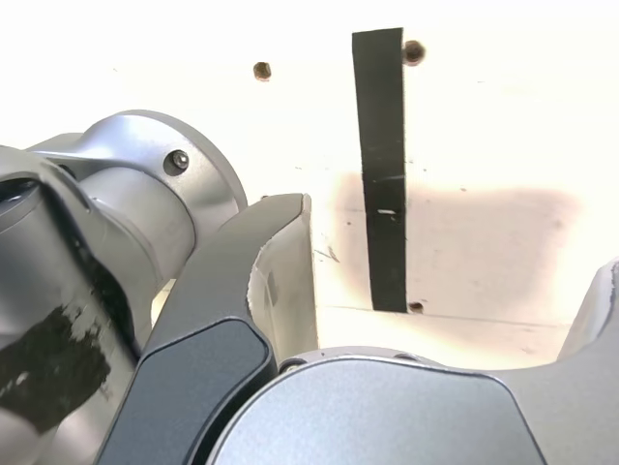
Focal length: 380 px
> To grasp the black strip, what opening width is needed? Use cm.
2.0 cm.
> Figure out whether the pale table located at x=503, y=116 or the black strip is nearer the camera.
The pale table.
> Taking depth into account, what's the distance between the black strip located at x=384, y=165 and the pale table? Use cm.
5.2 cm.
